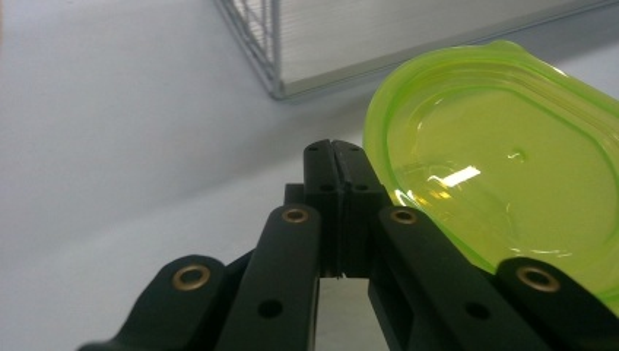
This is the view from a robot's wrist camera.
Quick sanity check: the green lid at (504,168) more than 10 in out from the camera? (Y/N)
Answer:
N
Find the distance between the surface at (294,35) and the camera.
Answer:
8.0 in
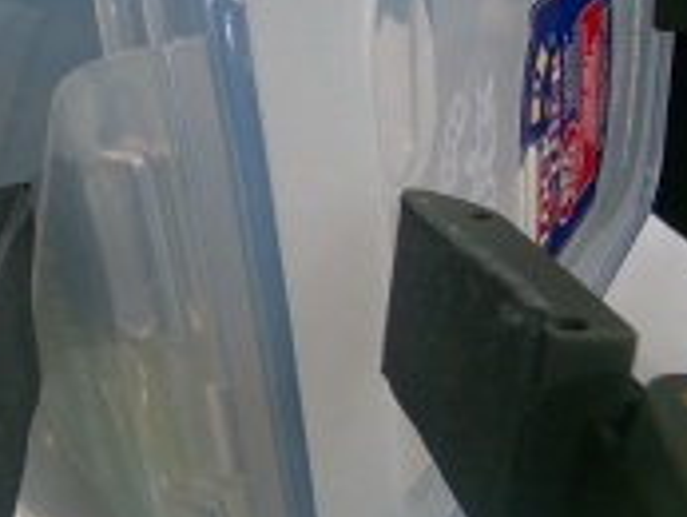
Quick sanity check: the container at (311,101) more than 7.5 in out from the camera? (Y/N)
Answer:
N
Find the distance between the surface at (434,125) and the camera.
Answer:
6.6 in
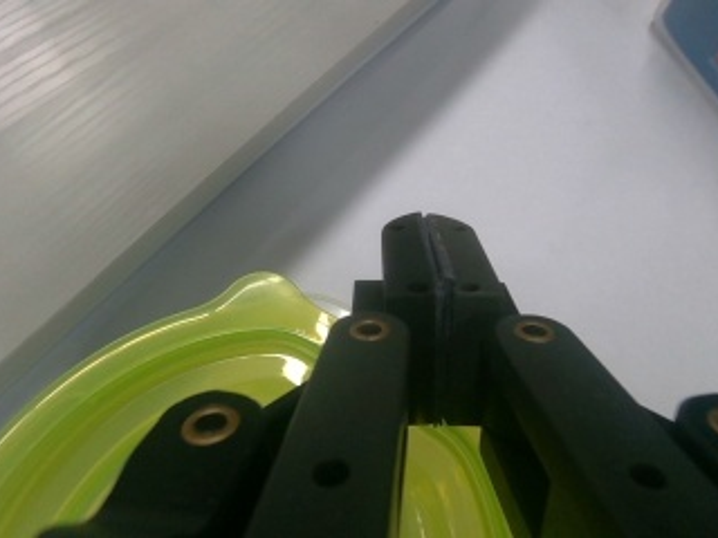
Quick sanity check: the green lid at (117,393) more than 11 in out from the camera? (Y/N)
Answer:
N
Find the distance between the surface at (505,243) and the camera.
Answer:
7.1 in
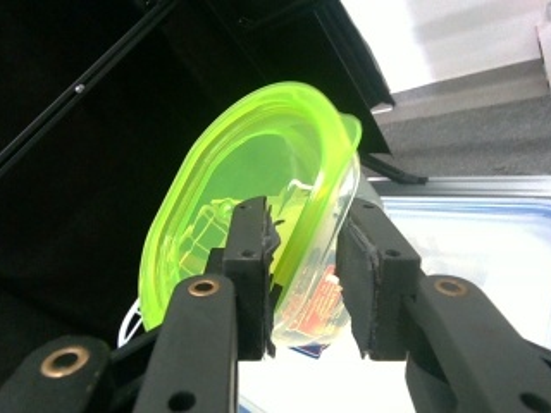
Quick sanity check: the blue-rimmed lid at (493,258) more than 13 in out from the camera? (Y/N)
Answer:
N
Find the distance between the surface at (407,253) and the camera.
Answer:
3.0 in
